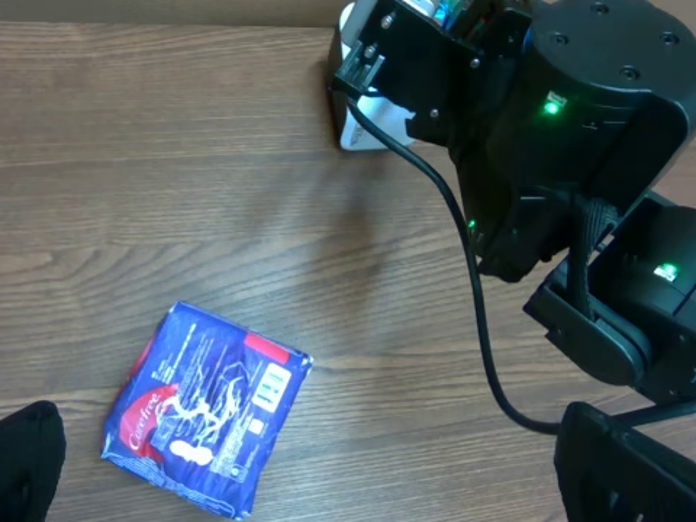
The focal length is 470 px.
The approach depth from the fingertips to the purple packet is about 18.5 cm.
The arm's lateral step to align the jaws with the purple packet is 7.4 cm to the left.
